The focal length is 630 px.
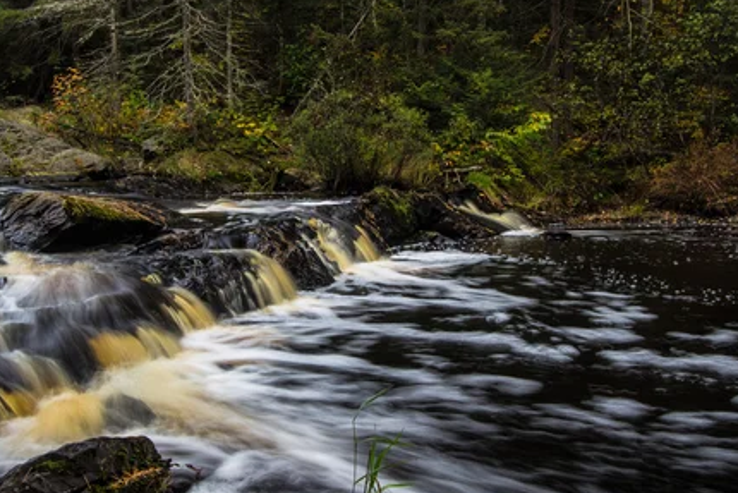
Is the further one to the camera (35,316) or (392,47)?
(392,47)

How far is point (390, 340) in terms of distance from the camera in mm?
6301

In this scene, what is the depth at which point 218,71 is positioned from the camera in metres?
17.5

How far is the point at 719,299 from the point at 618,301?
3.77 ft

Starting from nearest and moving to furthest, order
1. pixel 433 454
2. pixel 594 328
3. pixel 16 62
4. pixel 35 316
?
pixel 433 454 → pixel 35 316 → pixel 594 328 → pixel 16 62

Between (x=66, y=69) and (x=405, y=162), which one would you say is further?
(x=66, y=69)

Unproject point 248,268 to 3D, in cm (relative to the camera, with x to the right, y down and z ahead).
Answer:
(-148, 27, 768)

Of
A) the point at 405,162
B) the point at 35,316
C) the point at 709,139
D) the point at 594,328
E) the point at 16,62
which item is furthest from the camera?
the point at 16,62

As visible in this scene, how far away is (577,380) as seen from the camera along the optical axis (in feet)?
16.8

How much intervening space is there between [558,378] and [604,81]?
1499 centimetres

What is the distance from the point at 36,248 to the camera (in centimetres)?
766

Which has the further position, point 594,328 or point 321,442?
point 594,328

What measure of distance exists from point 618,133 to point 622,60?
2026 mm

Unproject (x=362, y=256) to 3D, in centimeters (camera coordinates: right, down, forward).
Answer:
(-11, 17, 1050)

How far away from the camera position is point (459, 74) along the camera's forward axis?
61.0ft

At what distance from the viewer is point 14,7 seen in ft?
70.6

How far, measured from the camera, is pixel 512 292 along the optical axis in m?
8.20

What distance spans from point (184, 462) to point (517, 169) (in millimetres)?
14260

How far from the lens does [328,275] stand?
9.13m

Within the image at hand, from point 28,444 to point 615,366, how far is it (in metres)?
4.47

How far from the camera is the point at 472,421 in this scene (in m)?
4.38

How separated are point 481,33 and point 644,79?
14.4 feet

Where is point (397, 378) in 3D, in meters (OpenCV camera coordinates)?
(0.23, 1.10, 5.24)
